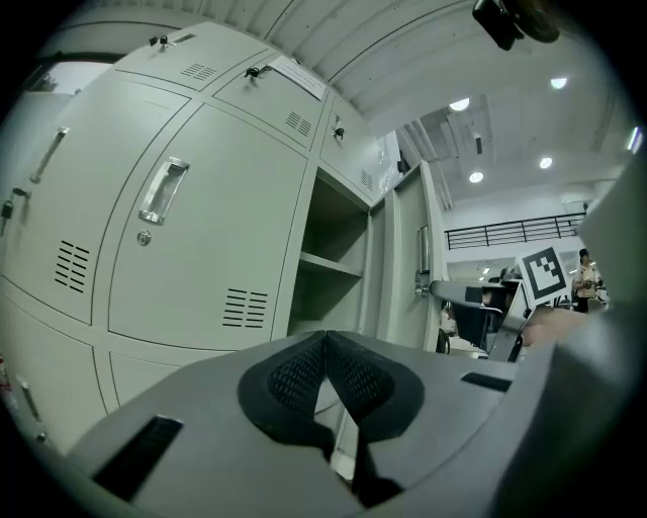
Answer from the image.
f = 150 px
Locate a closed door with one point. (201, 253)
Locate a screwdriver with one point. Not in frame
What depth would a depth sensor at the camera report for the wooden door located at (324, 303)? Not visible
